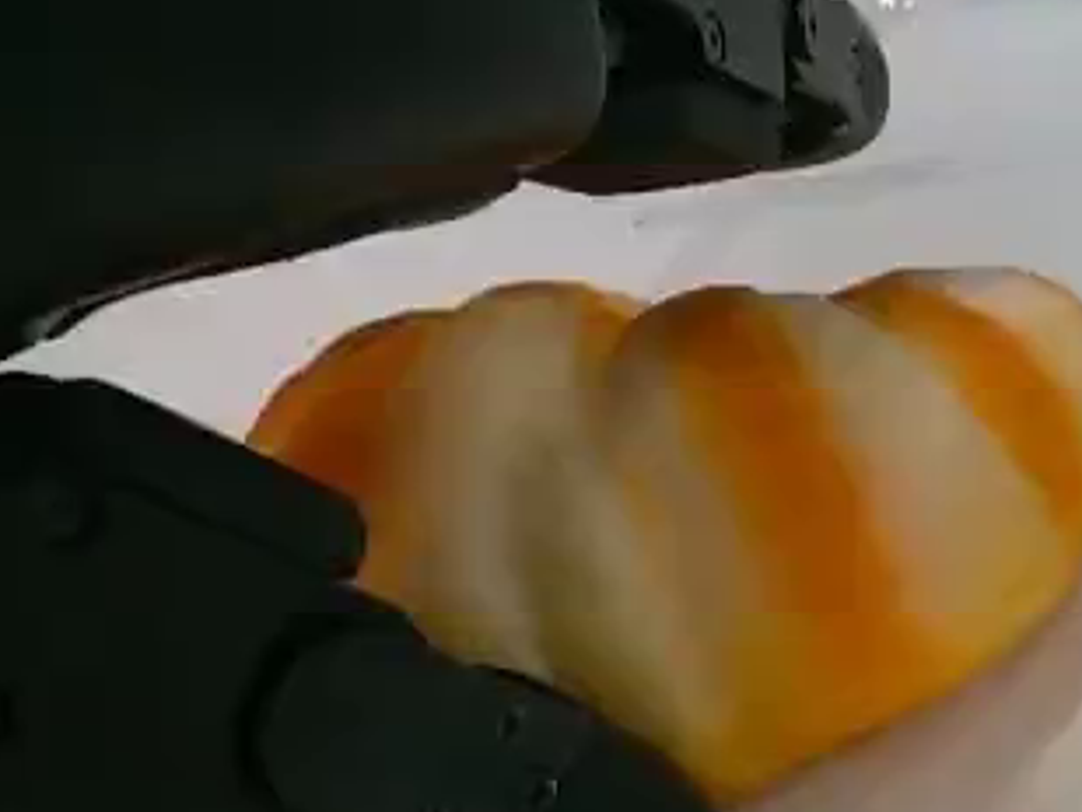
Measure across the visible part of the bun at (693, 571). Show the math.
Real size ≈ 5.0 cm
Edge pixels: (686, 294), (700, 787)
Apparent size = √((700 - 686)² + (787 - 294)²) = 493 px
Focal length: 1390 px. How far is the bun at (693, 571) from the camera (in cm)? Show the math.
Depth = focal length · real size / apparent size = 1390 · 5.0 / 493 = 14.1 cm
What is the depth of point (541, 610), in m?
0.131
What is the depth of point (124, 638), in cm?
8.9
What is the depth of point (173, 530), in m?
0.092
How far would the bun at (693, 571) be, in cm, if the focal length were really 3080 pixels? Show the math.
Depth = focal length · real size / apparent size = 3080 · 5.0 / 493 = 31.2 cm
